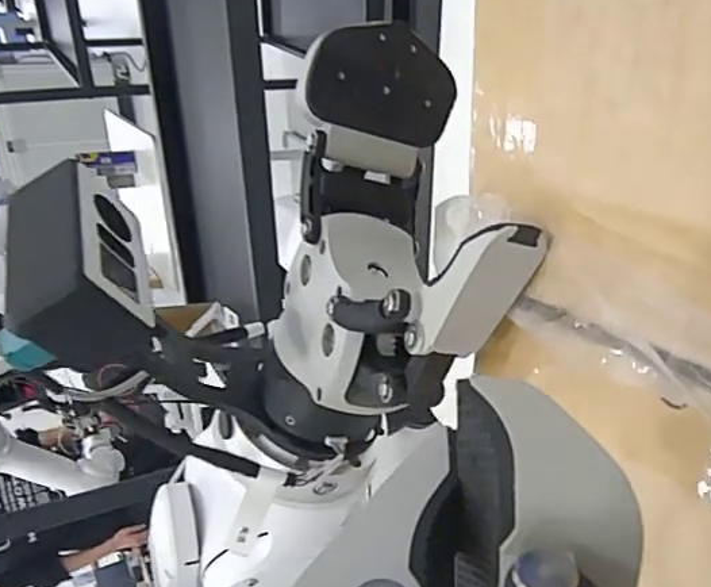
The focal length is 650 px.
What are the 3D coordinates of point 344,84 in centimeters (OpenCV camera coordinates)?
(-0.6, -7.3, 25.5)

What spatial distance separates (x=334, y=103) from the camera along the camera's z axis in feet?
0.837

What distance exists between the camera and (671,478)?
150 millimetres

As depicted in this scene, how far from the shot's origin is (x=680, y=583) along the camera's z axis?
0.494 ft

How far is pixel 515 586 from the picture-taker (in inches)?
2.94

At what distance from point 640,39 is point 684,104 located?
0.019 meters

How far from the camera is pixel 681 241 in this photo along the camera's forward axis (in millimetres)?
138

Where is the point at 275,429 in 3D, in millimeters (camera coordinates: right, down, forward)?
(-38, 64, 295)

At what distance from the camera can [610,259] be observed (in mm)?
159

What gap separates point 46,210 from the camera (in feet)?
0.843

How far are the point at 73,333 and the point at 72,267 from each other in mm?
23

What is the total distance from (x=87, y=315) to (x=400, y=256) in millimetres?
107

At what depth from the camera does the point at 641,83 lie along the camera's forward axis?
143 millimetres

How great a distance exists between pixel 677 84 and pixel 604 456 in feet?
0.284

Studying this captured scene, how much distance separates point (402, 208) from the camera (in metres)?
0.276

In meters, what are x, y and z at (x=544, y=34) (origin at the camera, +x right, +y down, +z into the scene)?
(0.046, -0.064, 0.169)
